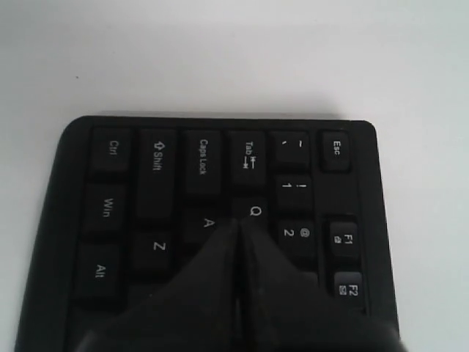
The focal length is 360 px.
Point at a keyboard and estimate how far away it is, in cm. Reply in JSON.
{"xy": [142, 188], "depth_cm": 14.8}
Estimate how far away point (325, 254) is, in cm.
14.6
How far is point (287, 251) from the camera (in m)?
0.14
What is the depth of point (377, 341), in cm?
5.1
